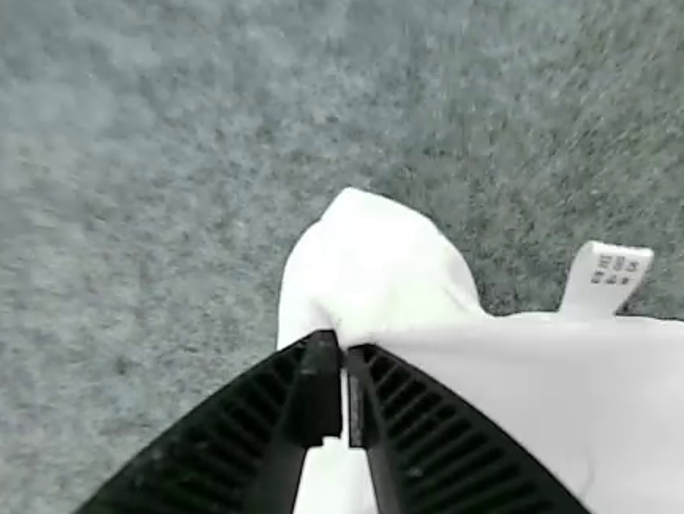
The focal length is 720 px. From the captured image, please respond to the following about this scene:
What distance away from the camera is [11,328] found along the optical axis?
0.527 ft

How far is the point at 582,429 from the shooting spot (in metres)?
0.145

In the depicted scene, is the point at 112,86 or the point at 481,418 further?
the point at 112,86

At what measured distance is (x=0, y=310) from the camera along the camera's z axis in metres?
0.159

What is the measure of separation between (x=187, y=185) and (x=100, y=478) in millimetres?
73

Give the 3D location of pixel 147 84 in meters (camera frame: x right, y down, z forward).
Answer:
(-0.039, -0.035, 0.146)

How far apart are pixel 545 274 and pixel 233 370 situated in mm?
74

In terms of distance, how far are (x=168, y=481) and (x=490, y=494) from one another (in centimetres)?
4.1

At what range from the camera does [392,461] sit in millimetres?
97

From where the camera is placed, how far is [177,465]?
3.80 inches

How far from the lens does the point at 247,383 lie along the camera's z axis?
11.4 cm

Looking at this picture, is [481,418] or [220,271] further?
[220,271]

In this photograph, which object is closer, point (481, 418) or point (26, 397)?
point (481, 418)

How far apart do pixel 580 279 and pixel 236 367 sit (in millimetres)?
79

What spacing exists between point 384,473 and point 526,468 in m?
0.019

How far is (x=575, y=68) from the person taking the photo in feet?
0.479

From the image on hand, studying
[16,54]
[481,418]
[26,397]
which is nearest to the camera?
[481,418]

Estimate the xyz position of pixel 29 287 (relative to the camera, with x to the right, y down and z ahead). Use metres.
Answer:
(-0.067, 0.006, 0.158)

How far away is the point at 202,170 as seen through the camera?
0.495 feet

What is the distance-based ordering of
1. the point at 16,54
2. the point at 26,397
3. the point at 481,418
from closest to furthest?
1. the point at 481,418
2. the point at 16,54
3. the point at 26,397

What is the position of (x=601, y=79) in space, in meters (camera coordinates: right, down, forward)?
(0.054, -0.037, 0.147)

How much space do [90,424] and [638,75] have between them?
0.142 metres

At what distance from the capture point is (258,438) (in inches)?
4.06
